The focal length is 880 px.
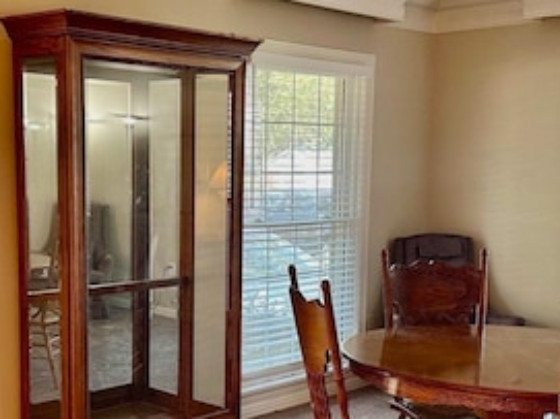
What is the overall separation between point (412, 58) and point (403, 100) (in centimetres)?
27

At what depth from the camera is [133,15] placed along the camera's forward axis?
159 inches

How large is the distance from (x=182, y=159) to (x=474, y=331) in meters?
1.47

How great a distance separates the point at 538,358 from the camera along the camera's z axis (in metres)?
3.02

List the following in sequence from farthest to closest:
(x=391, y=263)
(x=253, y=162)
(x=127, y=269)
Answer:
(x=391, y=263), (x=253, y=162), (x=127, y=269)

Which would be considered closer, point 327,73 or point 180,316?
point 180,316

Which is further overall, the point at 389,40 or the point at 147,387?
the point at 389,40

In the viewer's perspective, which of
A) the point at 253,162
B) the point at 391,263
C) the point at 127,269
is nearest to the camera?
the point at 127,269

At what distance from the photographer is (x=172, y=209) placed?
12.9 feet

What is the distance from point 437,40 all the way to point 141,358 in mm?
3086

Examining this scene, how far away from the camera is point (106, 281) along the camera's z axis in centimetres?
362

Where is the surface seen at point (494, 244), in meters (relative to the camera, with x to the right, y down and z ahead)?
(1.33, 0.23, 5.59)

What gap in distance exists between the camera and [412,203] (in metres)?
5.76

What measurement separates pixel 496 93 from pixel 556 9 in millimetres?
628

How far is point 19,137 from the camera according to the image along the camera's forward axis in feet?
11.5

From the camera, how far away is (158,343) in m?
3.89

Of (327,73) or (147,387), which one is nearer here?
(147,387)

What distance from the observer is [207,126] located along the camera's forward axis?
13.1 feet

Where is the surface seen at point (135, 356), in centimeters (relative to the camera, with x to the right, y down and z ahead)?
(-64, 64, 379)

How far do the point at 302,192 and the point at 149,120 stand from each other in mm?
1386

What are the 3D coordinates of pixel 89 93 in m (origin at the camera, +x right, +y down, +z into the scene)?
(-0.74, -0.45, 3.46)

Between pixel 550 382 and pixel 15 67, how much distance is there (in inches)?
91.0

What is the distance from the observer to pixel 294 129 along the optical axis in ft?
16.1
